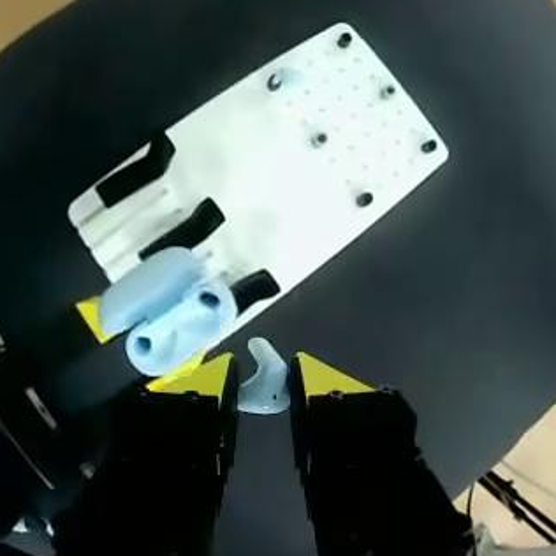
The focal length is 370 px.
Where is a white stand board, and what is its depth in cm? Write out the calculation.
Location: (307, 155)
Edges: (201, 108), (317, 266)
Size in pixels = sqrt((317 - 201)^2 + (266 - 108)^2) = 196 px
Actual size ≈ 15.9 cm
Depth = focal length * actual size / size in pixels = 370 * 15.9 / 196 = 30.0 cm
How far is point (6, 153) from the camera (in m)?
0.27
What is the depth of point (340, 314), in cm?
29.8
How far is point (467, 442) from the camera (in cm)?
31.0
